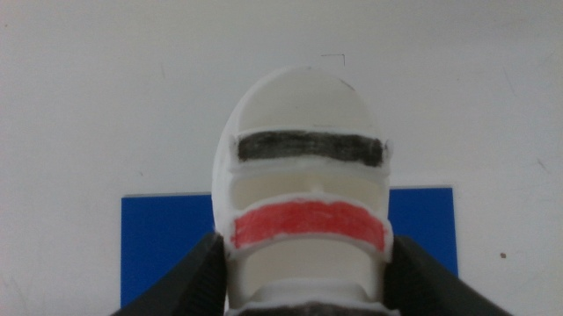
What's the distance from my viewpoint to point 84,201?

24.0 centimeters.

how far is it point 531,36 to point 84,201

29.7 centimeters.

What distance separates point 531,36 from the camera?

25.3 centimeters.

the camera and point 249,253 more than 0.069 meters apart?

Yes.

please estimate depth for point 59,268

23.4 centimeters.

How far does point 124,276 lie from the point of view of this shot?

23.3 centimeters.

